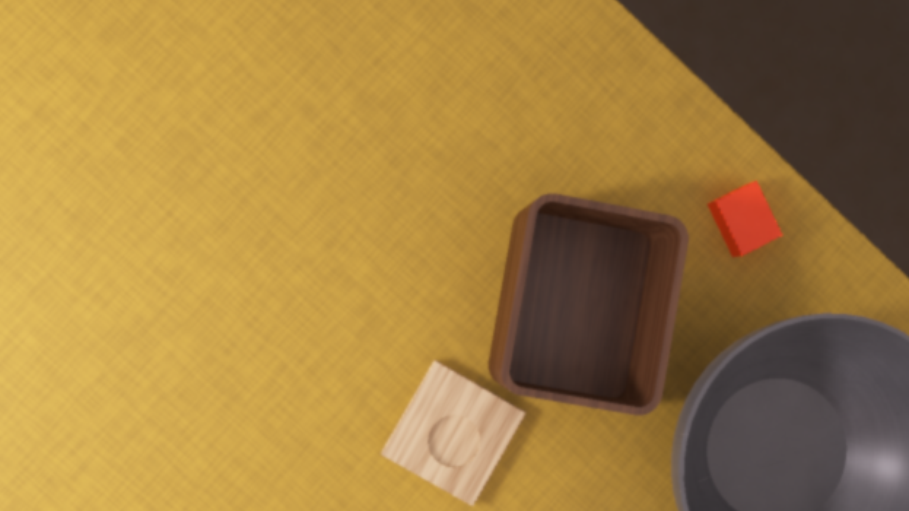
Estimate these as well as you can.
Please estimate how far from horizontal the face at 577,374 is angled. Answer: Roughly 0°.
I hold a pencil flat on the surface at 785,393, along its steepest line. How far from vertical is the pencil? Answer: Roughly 90°.
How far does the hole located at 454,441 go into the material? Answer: Roughly 0.4 cm.
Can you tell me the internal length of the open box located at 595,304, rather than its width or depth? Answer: Roughly 9.9 cm.
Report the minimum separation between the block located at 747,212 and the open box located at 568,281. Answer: Roughly 3.9 cm.
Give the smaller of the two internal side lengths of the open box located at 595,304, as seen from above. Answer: Roughly 7.9 cm.
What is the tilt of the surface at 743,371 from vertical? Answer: Roughly 47°.
